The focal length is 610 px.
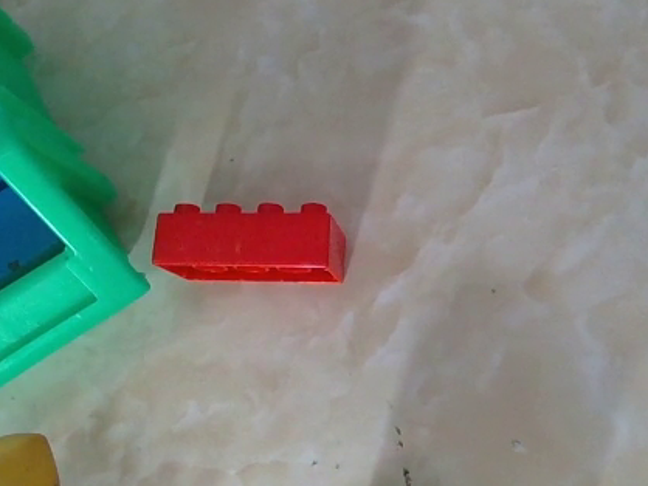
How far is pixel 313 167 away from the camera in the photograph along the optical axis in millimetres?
249

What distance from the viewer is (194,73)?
0.889 ft

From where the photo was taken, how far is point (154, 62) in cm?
27.7

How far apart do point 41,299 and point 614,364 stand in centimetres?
19.9

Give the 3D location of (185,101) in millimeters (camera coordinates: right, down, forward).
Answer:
(-60, -62, 269)

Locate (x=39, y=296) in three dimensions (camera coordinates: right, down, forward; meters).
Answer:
(-0.097, 0.018, 0.211)

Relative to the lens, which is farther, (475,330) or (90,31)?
(90,31)

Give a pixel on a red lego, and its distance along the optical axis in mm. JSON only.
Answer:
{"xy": [248, 243], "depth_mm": 213}

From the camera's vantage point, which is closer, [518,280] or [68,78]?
[518,280]

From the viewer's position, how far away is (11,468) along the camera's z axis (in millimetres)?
85

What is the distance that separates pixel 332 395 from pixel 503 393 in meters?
0.06

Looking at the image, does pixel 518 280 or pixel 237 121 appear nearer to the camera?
pixel 518 280

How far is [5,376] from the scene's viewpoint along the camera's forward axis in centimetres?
22.0

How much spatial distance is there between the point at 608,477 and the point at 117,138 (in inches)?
9.25

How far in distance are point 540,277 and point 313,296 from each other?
0.09 m

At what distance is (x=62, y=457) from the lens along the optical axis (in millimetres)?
240

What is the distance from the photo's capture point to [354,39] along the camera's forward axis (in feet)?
0.85

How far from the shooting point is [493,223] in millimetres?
229
